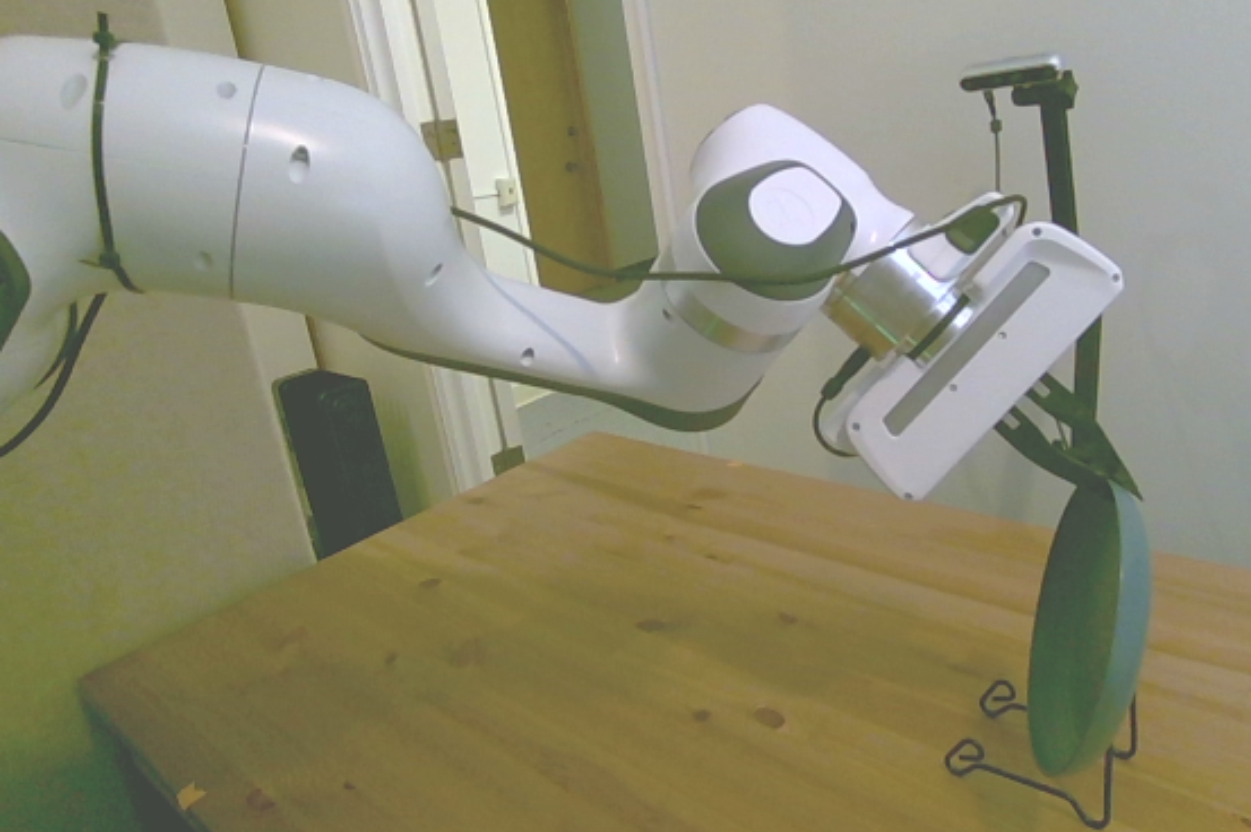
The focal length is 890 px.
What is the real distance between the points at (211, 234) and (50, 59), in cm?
8.8
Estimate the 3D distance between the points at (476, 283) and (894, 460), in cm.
27.9
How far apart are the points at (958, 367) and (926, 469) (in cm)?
6.8
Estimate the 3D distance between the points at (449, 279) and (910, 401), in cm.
29.1
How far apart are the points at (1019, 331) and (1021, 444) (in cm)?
7.2
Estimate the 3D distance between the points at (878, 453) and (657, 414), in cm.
14.4
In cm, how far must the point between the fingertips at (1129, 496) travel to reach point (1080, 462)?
4.1
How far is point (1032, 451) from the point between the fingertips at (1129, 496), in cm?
6.8
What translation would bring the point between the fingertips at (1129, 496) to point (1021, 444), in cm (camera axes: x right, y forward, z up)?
-6.8, 0.0, 3.3
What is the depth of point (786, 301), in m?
0.472
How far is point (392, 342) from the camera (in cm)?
46.3
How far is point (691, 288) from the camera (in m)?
0.485
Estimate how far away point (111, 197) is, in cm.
35.4
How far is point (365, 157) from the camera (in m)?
0.384
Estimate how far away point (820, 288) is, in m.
0.482
